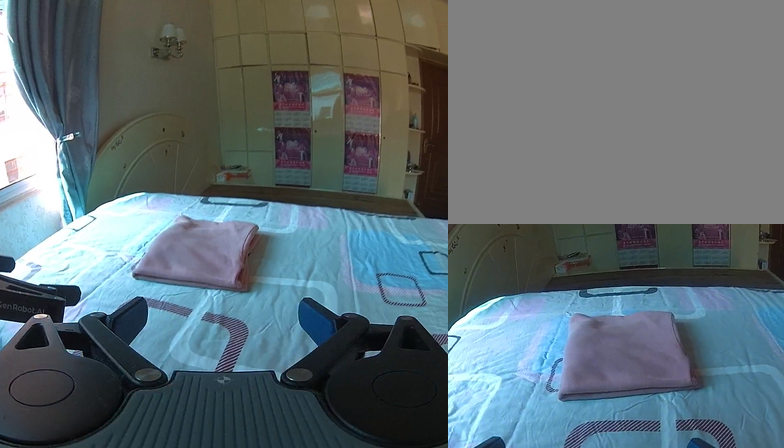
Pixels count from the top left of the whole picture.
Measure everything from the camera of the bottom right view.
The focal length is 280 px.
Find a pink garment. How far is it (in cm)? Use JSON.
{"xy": [627, 358], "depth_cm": 54.0}
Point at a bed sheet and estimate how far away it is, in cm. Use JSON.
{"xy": [735, 382], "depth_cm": 47.5}
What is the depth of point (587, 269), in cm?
263.4
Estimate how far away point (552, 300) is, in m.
0.91
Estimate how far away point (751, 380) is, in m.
0.47
